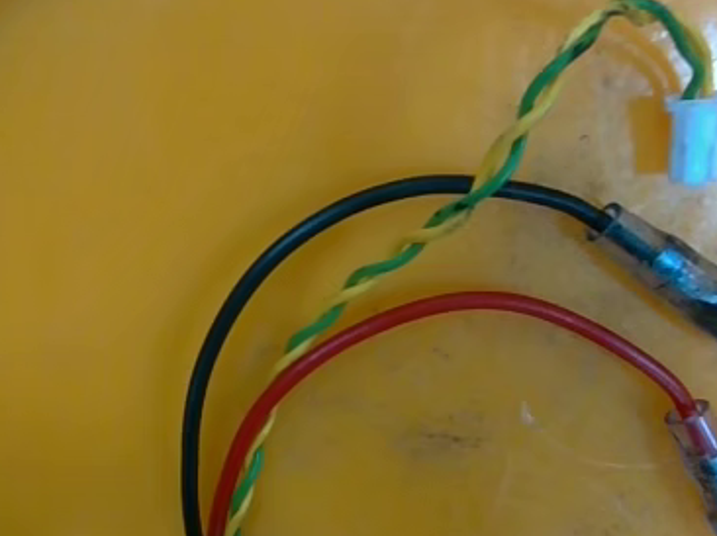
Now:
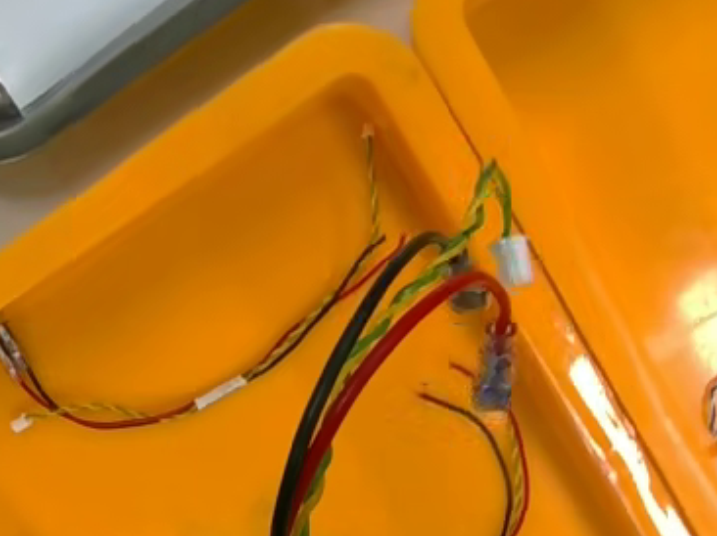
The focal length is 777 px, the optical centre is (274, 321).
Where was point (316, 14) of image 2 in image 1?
out of view
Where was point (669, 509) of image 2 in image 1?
out of view
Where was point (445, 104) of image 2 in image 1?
out of view
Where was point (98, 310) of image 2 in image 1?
out of view
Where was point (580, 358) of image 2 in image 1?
out of view
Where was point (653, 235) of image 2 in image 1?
out of view
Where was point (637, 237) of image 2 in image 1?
out of view
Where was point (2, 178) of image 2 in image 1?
out of view
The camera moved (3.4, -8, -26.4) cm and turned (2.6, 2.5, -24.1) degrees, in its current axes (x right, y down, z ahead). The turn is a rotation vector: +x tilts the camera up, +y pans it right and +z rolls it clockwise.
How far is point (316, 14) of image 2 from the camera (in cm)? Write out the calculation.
In image 1: out of view, so can't triangulate
Estimated depth ≈ 28.8 cm
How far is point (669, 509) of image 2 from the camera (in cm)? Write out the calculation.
In image 1: out of view, so can't triangulate
Estimated depth ≈ 26.2 cm
